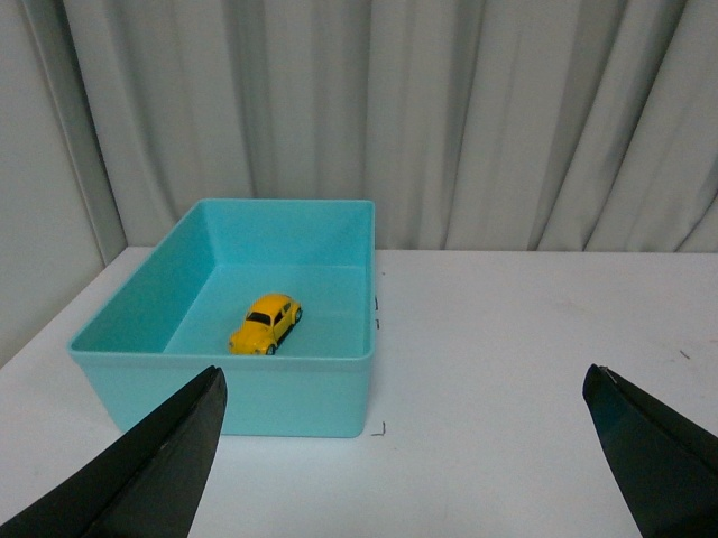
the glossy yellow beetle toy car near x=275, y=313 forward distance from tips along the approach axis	30.0 cm
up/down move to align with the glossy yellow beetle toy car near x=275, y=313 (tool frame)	down: 19.3 cm
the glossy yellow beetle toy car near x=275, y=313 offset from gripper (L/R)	left: 9.3 cm
